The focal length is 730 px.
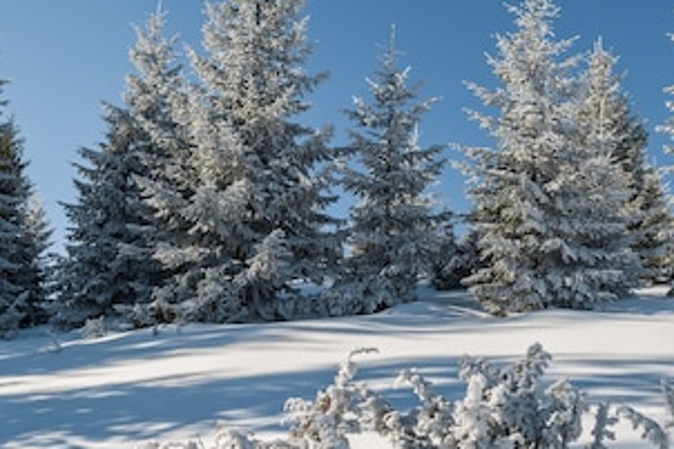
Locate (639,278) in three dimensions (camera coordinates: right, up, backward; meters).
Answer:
(6.79, -1.17, -15.53)

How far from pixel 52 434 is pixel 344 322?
5.59m

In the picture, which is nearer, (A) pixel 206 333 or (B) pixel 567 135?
(A) pixel 206 333

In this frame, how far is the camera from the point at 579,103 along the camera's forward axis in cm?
1580

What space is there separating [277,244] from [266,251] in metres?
0.38

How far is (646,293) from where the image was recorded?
17.7 m

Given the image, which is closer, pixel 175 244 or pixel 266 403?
pixel 266 403

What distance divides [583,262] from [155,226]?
936 cm

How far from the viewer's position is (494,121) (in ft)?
50.6

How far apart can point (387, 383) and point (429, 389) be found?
2.65m

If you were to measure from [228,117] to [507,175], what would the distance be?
601 cm

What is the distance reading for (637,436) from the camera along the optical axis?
13.5 feet

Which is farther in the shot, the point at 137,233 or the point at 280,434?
the point at 137,233

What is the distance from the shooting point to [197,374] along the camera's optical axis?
7.03m

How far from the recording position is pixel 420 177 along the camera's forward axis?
52.6ft

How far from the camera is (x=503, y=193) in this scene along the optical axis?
14565mm

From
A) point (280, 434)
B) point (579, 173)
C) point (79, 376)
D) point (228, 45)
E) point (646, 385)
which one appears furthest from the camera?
point (228, 45)

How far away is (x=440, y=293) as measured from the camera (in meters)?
17.2

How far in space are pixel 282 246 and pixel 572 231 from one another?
5694mm

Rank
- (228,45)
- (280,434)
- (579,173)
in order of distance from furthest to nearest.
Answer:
(228,45), (579,173), (280,434)

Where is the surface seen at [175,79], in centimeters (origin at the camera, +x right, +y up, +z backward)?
(-407, 373, -2055)

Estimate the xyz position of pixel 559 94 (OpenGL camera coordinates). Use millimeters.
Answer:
(4907, 2868, -15807)

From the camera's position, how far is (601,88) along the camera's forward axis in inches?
910
